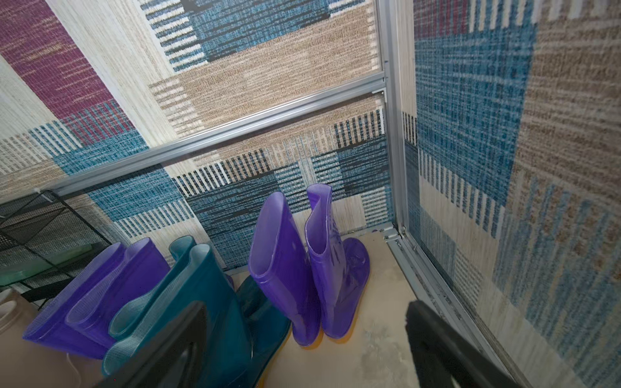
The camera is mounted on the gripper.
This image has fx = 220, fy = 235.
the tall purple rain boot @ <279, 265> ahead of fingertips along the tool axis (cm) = 16.0
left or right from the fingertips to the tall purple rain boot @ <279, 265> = left
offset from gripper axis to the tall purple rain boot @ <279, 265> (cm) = left: 3.9, then down: 12.8
